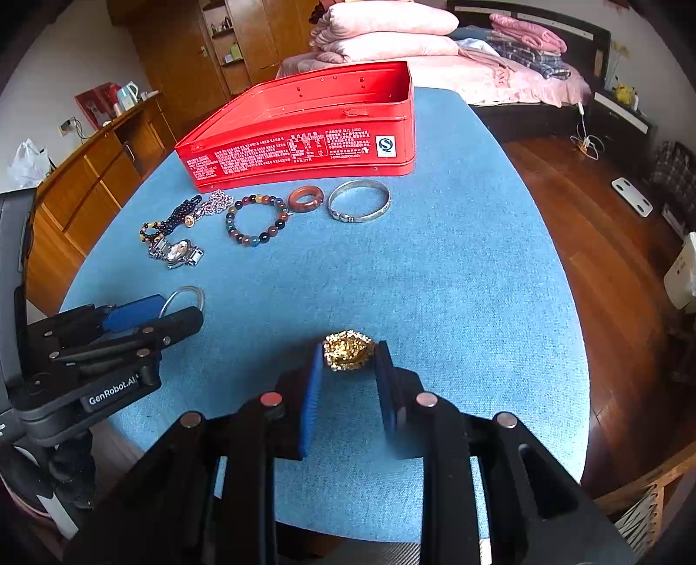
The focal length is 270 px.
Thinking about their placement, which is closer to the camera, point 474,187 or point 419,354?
point 419,354

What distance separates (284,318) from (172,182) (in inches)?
13.04

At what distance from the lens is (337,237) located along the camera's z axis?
0.18 m

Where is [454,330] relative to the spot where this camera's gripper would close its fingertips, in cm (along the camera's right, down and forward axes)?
(5.4, -1.2, 0.3)

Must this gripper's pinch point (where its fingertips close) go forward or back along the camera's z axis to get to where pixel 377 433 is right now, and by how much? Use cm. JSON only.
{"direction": "back", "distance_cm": 1.9}

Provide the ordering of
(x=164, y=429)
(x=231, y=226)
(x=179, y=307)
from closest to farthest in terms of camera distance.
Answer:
(x=164, y=429), (x=179, y=307), (x=231, y=226)

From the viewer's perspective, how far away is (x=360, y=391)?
122 millimetres

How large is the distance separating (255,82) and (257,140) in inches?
133.85

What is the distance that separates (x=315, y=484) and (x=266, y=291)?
118 mm

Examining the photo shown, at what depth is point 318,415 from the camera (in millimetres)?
119

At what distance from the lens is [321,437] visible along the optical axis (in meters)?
0.11

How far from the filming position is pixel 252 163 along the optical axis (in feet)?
0.74

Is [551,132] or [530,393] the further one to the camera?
[551,132]

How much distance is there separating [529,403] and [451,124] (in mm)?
309

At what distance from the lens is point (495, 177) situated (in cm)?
19.9

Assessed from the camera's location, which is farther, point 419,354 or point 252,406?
point 419,354

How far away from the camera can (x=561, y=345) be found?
113 millimetres

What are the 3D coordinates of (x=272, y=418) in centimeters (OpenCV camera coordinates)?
(-2.2, 3.8, 6.8)

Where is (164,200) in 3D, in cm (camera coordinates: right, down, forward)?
(-25.4, -11.7, 29.0)

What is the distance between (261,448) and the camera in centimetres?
5.4

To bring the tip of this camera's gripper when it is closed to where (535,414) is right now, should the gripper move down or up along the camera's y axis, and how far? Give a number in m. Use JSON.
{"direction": "down", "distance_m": 0.028}

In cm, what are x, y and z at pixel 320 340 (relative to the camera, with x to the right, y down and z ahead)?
(-1.5, 3.0, 14.2)

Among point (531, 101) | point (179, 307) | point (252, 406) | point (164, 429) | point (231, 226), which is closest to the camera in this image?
point (252, 406)

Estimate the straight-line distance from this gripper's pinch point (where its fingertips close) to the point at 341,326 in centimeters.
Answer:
2.1

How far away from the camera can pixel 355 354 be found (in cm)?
12.4

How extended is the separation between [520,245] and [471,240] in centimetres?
3.6

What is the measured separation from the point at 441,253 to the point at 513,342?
0.07 meters
